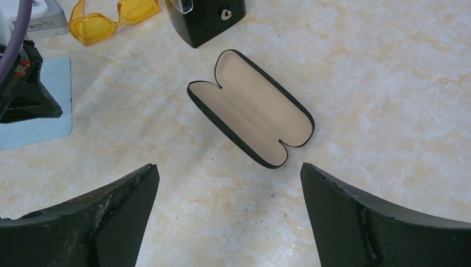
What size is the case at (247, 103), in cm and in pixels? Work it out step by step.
Real span ≈ 15.2 cm
Edges: (214, 73), (292, 146)
Span in pixels = √((292 - 214)² + (146 - 73)²) = 107 px
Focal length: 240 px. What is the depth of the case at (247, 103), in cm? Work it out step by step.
Depth = focal length × real span / span in pixels = 240 × 15.2 / 107 = 34.1 cm
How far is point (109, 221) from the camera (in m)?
0.089
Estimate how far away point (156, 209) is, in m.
0.323
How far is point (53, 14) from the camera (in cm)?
22.5
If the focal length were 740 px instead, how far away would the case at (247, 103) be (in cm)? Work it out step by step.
Depth = focal length × real span / span in pixels = 740 × 15.2 / 107 = 105.1 cm
